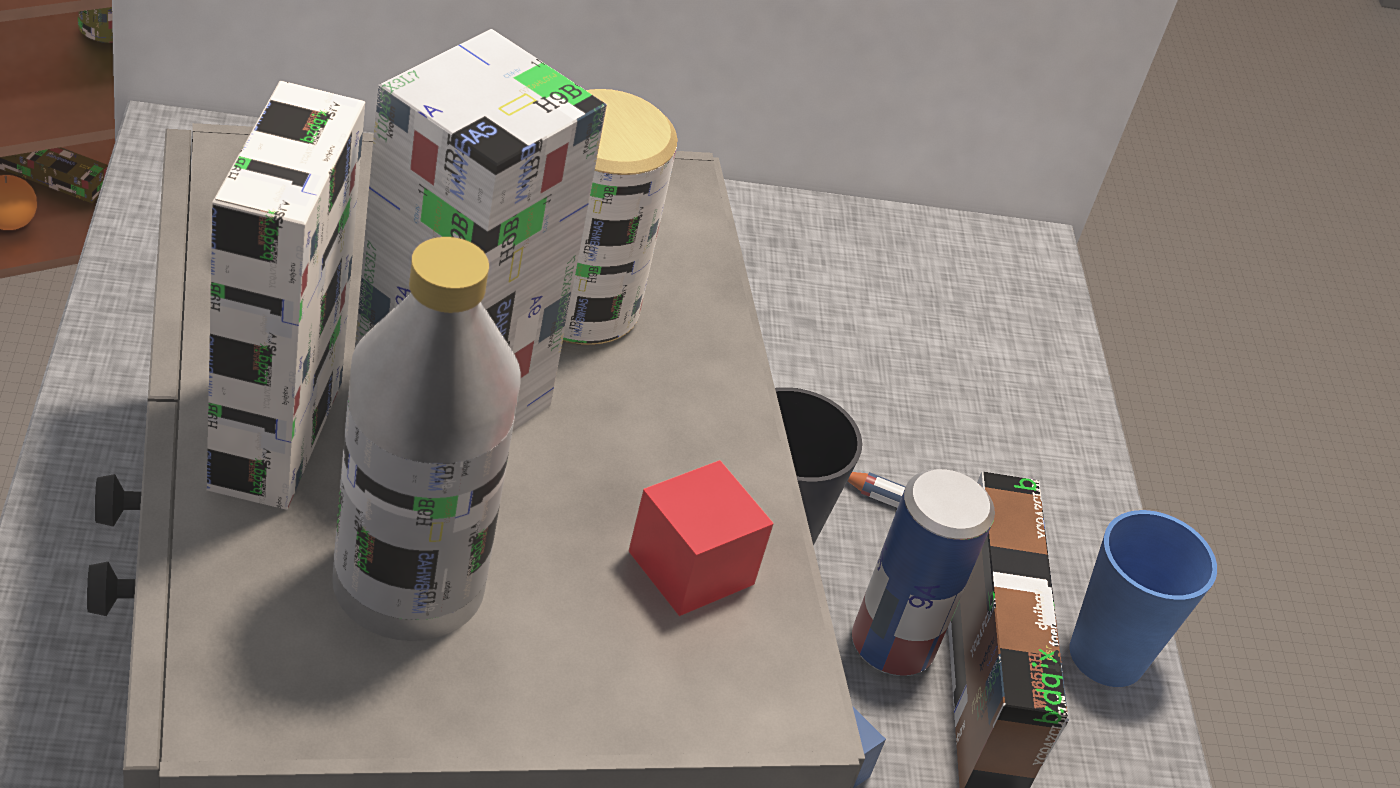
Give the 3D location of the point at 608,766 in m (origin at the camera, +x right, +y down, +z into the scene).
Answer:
(-0.039, 0.160, 0.851)

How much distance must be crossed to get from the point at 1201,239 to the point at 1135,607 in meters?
1.96

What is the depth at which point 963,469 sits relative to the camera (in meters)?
1.33

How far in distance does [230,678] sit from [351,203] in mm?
217

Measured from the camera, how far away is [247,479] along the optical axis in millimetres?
909

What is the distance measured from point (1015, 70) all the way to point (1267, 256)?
66.44 inches

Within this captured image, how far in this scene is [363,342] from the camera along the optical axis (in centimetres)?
80.6

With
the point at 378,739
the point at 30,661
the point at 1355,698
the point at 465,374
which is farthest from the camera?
the point at 1355,698

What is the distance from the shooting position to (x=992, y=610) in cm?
113.4

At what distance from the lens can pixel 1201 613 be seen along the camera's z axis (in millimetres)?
2456

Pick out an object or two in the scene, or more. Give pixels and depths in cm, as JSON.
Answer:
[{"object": "block", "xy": [699, 537], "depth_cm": 89.6}]

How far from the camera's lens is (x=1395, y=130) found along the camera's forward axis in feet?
10.97

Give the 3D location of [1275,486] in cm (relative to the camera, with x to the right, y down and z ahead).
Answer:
(76.9, 12.4, 264.9)

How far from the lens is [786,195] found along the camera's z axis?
1515 millimetres

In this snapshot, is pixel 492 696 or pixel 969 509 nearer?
pixel 492 696

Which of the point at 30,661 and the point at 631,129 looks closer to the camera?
the point at 631,129

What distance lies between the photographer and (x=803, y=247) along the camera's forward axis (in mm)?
1473

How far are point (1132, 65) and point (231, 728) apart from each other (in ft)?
2.93
